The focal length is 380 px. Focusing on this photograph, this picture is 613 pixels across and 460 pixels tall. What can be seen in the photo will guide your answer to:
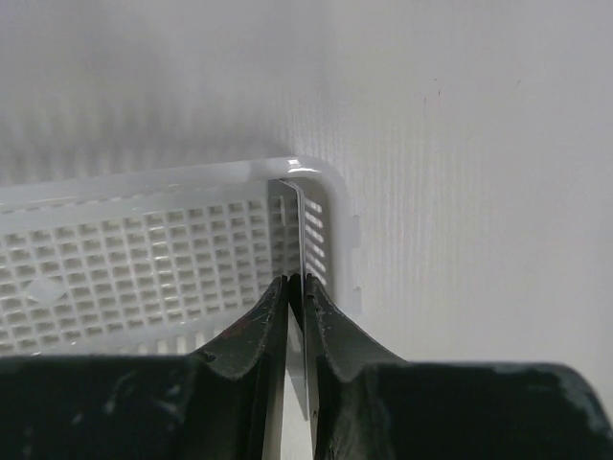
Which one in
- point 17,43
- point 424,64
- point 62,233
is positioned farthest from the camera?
point 424,64

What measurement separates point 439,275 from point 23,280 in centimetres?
22.4

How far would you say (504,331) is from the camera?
10.60 inches

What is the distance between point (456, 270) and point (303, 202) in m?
0.12

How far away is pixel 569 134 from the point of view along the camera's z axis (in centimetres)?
23.3

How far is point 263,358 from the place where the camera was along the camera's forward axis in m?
0.07

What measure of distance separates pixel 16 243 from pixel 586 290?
363 mm

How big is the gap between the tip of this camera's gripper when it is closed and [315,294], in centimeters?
3.1

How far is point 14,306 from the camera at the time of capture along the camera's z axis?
171mm

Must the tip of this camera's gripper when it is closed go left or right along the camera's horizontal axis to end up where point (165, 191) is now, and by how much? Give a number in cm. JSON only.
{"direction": "left", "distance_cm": 6.1}

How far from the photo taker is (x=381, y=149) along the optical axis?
0.656ft

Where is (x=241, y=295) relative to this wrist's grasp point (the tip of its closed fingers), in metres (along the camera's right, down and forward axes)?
(-0.030, 0.013, 0.049)

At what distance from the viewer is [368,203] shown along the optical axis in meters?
0.21

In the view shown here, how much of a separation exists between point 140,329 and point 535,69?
260 millimetres

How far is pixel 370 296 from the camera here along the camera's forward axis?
0.23 m

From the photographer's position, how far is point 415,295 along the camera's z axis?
23.6 centimetres

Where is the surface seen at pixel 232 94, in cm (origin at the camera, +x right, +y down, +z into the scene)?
(-3.4, -6.4, 17.1)

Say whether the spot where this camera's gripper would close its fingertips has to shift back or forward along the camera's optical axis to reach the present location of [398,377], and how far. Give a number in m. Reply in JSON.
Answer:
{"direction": "back", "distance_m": 0.116}

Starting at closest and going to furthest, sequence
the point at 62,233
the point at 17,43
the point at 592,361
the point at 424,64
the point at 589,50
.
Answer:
the point at 17,43 < the point at 62,233 < the point at 424,64 < the point at 589,50 < the point at 592,361

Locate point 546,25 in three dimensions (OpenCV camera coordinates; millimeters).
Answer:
(133, -115, 206)

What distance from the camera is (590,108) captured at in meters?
0.23

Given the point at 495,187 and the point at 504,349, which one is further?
the point at 504,349

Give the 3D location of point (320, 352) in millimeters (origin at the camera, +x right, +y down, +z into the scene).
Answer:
(3, 25, 78)

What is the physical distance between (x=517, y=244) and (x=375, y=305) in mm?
106

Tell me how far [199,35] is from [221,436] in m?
0.17

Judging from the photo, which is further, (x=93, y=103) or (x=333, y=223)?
(x=333, y=223)

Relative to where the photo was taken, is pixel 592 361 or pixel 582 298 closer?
pixel 582 298
